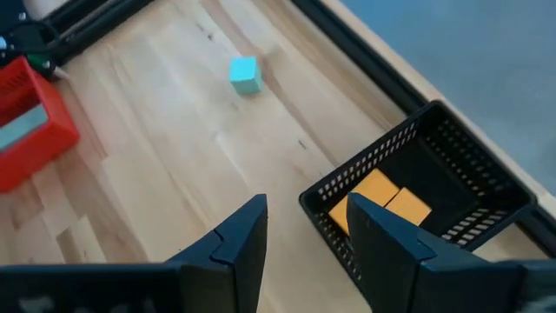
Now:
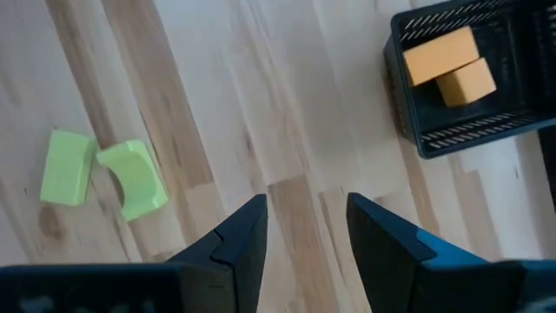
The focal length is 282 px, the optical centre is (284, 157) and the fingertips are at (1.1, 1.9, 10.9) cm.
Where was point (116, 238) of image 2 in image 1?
out of view
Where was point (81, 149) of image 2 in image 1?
out of view
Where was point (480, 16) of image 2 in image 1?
[387, 152]
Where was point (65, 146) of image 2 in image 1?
out of view
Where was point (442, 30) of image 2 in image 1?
[358, 177]
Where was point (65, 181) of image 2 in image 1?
out of view
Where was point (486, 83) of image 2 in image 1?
[421, 208]
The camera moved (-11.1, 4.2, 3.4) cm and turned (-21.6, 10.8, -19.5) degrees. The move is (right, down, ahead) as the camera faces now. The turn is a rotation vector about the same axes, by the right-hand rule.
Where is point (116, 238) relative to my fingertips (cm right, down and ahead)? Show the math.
Match in image 1: out of view, so can't triangulate
Estimated depth ≈ 25.9 cm
Right of the camera ≈ -15.6 cm
Down from the camera ≈ 7.5 cm
From the fingertips = (right, down, depth) - fingertips = (-15.6, 7.5, 25.9) - (1.1, 1.9, 10.9) = (-16.7, 5.6, 15.0) cm
Would the fingertips close on that exact spot? no
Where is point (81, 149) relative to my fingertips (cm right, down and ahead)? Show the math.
Match in image 1: out of view, so can't triangulate
Estimated depth ≈ 23.7 cm
Right of the camera ≈ -17.3 cm
Down from the camera ≈ -0.7 cm
From the fingertips = (right, down, depth) - fingertips = (-17.3, -0.7, 23.7) - (1.1, 1.9, 10.9) = (-18.4, -2.6, 12.8) cm
Would the fingertips close on that exact spot? no
